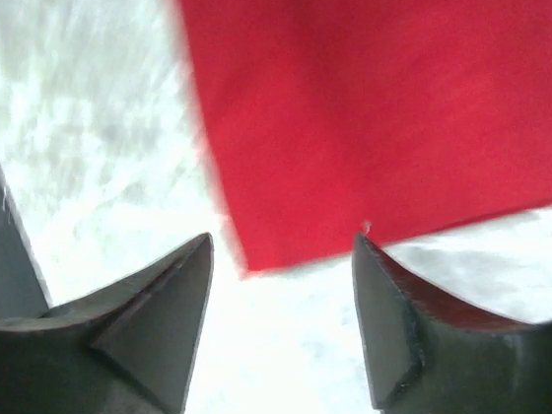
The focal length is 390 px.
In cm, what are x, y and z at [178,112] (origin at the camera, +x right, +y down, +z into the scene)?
(-7.0, -6.8, 28.3)

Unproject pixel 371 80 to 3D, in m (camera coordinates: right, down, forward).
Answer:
(0.057, -0.075, 0.226)

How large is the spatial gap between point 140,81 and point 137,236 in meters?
0.120

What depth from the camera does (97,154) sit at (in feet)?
1.032

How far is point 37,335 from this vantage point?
0.054 meters

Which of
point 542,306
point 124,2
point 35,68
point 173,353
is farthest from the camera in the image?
point 35,68

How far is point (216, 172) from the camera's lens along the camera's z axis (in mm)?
274

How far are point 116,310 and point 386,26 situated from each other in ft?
0.689

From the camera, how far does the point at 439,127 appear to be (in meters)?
0.216

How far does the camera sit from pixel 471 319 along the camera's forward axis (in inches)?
2.76

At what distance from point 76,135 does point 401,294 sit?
31.0cm

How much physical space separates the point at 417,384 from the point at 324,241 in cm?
18.2

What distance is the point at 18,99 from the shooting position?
33.4 centimetres

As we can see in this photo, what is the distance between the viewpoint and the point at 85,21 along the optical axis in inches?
11.72

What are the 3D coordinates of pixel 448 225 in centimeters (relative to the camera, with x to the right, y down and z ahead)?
(10.1, 1.1, 22.3)

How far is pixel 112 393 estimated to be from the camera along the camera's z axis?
0.075m

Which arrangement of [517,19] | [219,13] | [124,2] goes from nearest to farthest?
[517,19], [219,13], [124,2]

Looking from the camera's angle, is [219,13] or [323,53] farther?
[219,13]

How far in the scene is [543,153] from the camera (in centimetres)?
20.1

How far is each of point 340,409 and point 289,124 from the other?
20.4 centimetres

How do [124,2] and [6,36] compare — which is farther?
[6,36]

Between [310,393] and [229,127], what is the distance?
19.9 cm

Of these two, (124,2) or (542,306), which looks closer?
(542,306)
